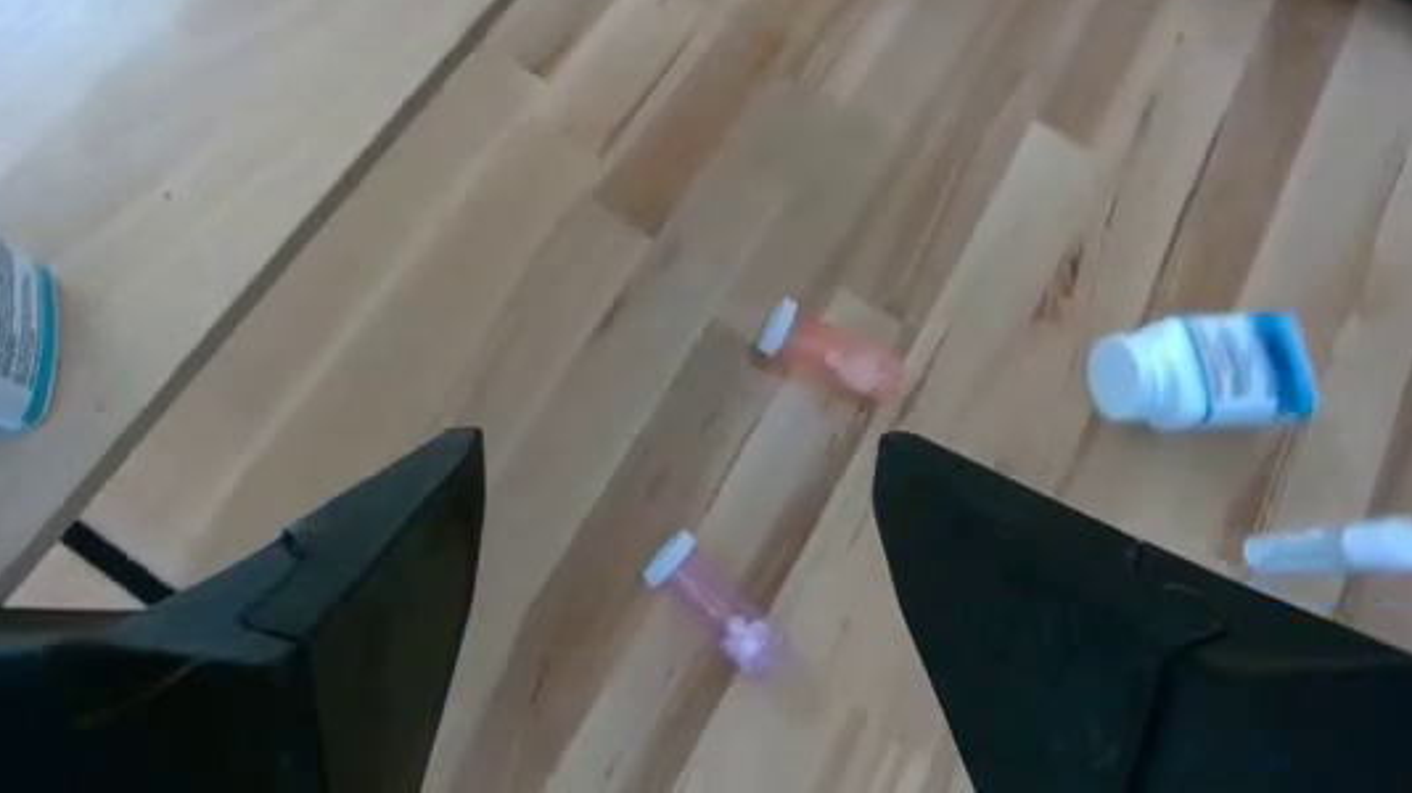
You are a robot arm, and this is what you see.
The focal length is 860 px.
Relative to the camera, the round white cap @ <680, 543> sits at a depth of 37.7 cm.
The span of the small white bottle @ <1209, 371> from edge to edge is 5.0 cm.
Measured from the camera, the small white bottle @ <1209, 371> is 37.8 cm away.
